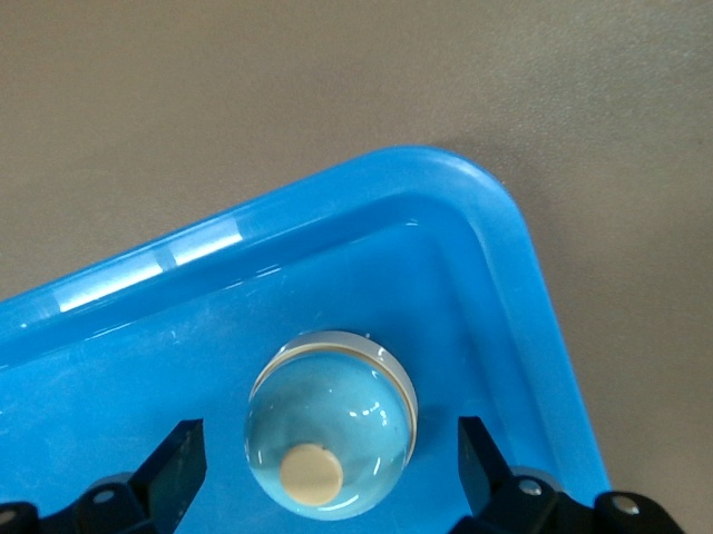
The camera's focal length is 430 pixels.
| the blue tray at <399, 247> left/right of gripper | right |
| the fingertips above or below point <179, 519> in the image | above |
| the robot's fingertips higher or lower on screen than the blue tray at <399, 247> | lower |
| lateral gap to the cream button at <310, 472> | left 4 mm |
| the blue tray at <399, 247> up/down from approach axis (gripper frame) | up 68 mm |
